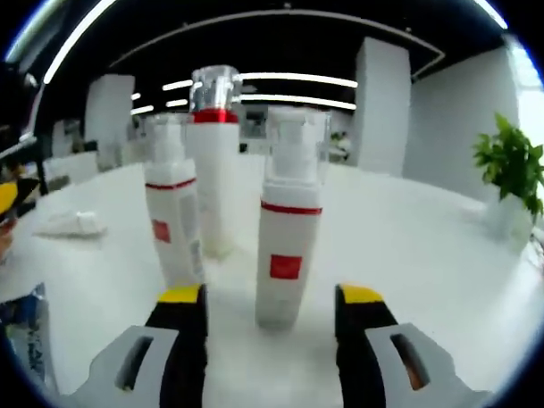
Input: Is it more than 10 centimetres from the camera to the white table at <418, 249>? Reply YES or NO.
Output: YES.
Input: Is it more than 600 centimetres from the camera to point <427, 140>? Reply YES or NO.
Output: NO.
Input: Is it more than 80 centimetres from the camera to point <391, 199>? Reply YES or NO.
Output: NO.
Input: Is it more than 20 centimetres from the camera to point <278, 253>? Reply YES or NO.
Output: NO.
